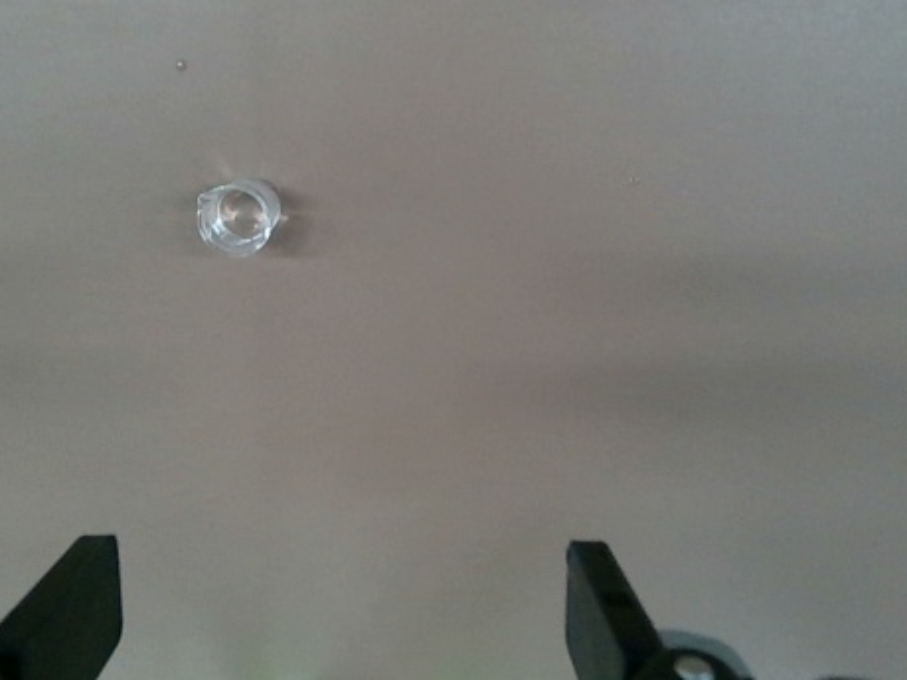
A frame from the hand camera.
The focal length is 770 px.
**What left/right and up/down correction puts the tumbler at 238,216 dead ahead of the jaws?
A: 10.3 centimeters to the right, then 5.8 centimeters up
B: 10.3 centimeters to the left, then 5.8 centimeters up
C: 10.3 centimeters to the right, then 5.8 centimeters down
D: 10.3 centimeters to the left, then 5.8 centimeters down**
B

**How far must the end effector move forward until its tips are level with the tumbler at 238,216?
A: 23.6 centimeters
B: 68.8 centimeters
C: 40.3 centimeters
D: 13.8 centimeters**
C

